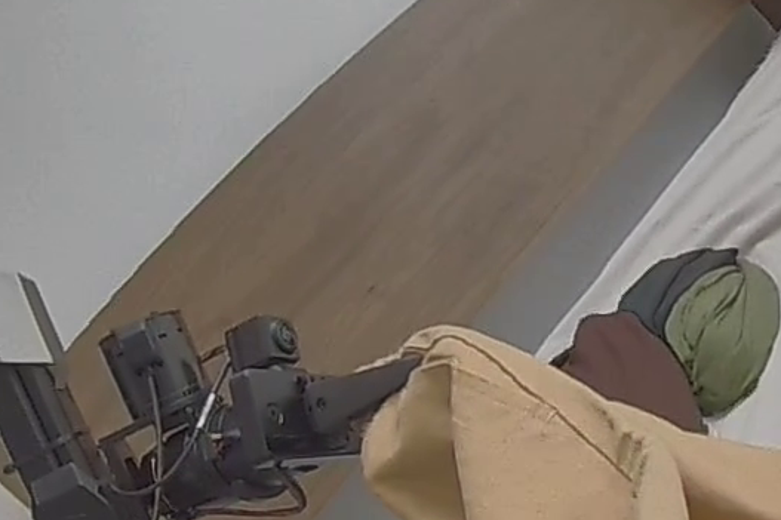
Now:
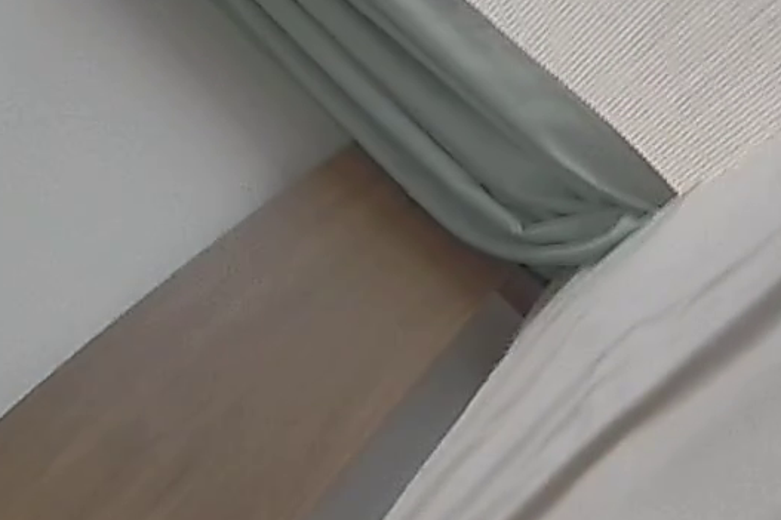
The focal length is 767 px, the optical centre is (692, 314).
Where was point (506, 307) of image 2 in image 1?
[759, 16]
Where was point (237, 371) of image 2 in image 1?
[520, 58]
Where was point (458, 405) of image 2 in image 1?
[720, 101]
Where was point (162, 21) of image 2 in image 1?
out of view
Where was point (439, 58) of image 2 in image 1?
out of view
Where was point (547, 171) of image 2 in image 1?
out of view
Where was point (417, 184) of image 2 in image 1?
out of view
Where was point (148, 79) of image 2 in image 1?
out of view
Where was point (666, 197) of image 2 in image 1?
out of view
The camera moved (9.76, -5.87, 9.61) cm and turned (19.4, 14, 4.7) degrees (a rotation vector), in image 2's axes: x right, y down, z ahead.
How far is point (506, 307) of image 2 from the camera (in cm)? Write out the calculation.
Match in image 1: (759, 16)
Lens distortion: too large to triangulate
Estimated depth ≈ 142.7 cm
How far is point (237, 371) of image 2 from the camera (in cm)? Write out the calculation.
Match in image 1: (520, 58)
Lens distortion: too large to triangulate
Estimated depth ≈ 102.7 cm
